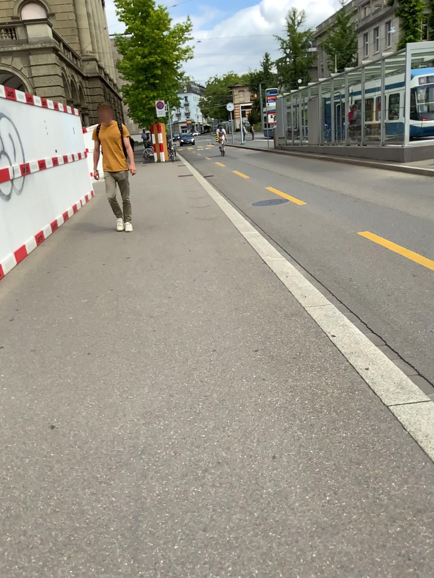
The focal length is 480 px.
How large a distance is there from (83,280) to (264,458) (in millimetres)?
3281

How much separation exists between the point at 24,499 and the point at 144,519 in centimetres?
54

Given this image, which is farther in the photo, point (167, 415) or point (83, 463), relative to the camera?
point (167, 415)

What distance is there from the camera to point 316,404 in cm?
252

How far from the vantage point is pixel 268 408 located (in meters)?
2.51

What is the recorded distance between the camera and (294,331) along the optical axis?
135 inches

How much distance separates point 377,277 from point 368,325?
3.59ft

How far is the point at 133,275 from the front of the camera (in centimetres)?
496

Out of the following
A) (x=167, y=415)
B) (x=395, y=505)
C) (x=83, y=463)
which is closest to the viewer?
(x=395, y=505)

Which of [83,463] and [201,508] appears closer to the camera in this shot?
[201,508]

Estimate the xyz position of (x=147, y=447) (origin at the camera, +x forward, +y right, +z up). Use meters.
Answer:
(2.26, -0.33, -0.75)

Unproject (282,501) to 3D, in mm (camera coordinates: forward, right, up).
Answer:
(1881, 254, -842)

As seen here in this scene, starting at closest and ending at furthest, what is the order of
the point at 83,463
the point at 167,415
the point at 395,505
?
1. the point at 395,505
2. the point at 83,463
3. the point at 167,415

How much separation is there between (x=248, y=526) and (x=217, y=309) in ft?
7.48

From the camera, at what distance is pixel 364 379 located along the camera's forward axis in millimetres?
2738

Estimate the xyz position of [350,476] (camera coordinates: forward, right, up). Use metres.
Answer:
(1.99, 0.55, -0.79)

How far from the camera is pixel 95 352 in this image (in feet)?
10.8

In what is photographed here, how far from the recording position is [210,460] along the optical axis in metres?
2.14

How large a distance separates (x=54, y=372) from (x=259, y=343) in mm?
1358

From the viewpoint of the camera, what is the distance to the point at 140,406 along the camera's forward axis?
2.61 meters

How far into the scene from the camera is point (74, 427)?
96.5 inches

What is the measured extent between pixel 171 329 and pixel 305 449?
1651 millimetres
